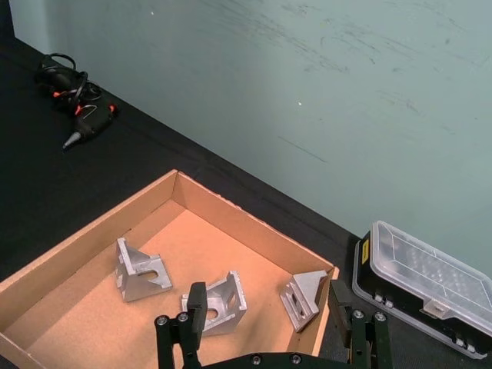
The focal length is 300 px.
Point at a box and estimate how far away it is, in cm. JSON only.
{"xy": [65, 317], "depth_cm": 21.7}
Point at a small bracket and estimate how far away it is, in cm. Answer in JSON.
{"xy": [226, 300], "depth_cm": 25.2}
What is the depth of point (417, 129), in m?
0.569
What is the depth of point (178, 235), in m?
0.311
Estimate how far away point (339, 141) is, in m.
0.643
